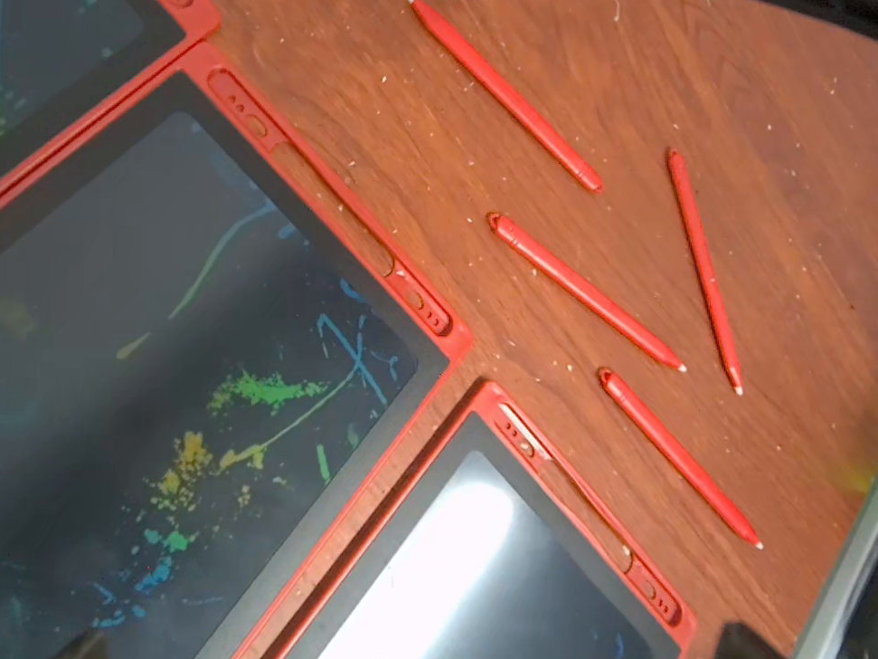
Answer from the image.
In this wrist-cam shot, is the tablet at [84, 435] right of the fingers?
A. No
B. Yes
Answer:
A
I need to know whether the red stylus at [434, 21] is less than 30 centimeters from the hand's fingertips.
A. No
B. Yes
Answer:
B
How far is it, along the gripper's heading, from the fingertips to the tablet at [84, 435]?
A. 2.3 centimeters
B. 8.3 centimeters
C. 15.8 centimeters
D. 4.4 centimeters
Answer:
B
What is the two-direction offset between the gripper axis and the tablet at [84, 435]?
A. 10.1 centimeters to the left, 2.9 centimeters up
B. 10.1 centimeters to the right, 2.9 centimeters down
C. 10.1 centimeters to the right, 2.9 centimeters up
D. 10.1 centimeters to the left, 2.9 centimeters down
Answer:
D
